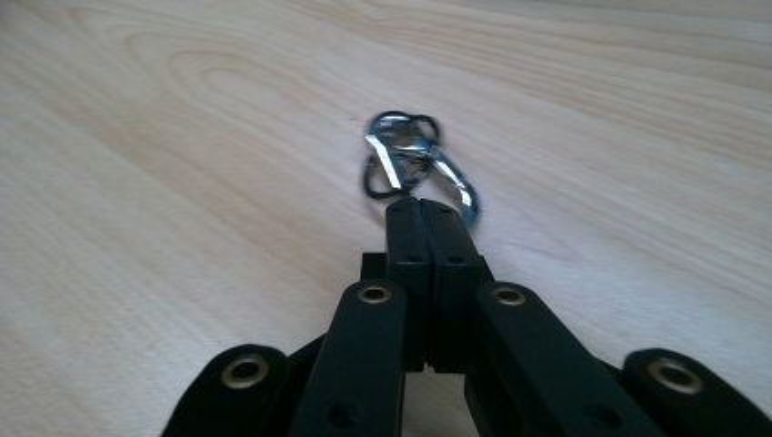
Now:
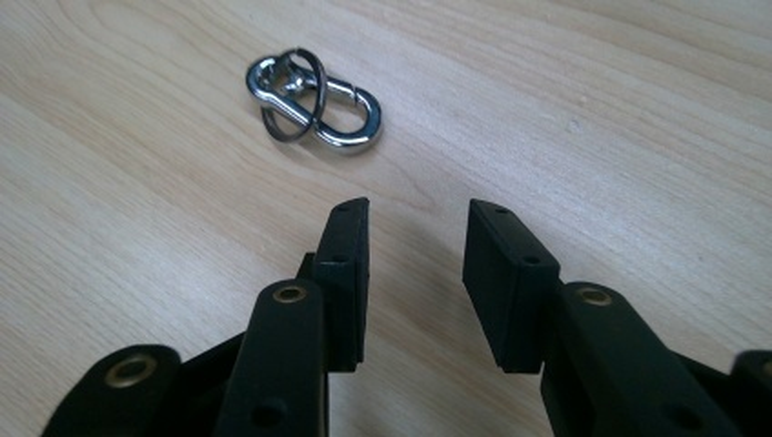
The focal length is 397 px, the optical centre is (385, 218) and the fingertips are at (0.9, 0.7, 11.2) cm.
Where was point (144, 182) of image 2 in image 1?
[240, 231]
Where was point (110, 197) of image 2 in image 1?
[202, 247]
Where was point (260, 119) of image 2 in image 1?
[363, 170]
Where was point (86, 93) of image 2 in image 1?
[188, 147]
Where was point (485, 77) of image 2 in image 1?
[605, 122]
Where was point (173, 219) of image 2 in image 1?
[268, 269]
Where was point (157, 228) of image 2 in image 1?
[250, 279]
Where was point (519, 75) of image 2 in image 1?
[645, 119]
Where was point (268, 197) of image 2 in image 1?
[376, 247]
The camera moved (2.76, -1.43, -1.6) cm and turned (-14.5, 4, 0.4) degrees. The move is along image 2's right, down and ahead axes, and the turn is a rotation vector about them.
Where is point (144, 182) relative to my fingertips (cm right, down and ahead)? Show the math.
Match in image 1: (240, 231)
Lens distortion: small
Without the rotation = (240, 231) rotated by (14.5, -4, -0.4) degrees = (203, 129)
Shift in x = 203 - 144 = 59 px
Pixels from centre = 203 - 385 = -182 px
Depth = (focal length * move right - pixels from centre * move ahead) / shift = (397 * 2.76 - (-182) * (-1.6)) / 59 = (1095.72 - 291.2) / 59 = 804.52 / 59 = 13.6 cm
Right of the camera = (x - centre x) * depth / focal length = (144 - 385) * 13.6 / 397 = -8.3 cm
Down from the camera = (y - centre y) * depth / focal length = (182 - 218) * 13.6 / 397 = -1.2 cm
From the fingertips = (right, down, depth) - fingertips = (-8.3, -1.2, 13.6) - (0.9, 0.7, 11.2) = (-9.2, -1.9, 2.4) cm
Would the fingertips close on that exact spot? no
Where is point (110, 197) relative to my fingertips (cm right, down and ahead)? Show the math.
Match in image 1: (202, 247)
Lens distortion: small
Without the rotation = (202, 247) rotated by (14.5, -4, -0.4) degrees = (164, 146)
Shift in x = 164 - 110 = 54 px
Pixels from centre = 164 - 385 = -221 px
Depth = (focal length * move right - pixels from centre * move ahead) / shift = (397 * 2.76 - (-221) * (-1.6)) / 54 = (1095.72 - 353.6) / 54 = 742.12 / 54 = 13.7 cm
Right of the camera = (x - centre x) * depth / focal length = (110 - 385) * 13.7 / 397 = -9.5 cm
Down from the camera = (y - centre y) * depth / focal length = (197 - 218) * 13.7 / 397 = -0.7 cm
From the fingertips = (right, down, depth) - fingertips = (-9.5, -0.7, 13.7) - (0.9, 0.7, 11.2) = (-10.4, -1.4, 2.5) cm
Would the fingertips close on that exact spot? no
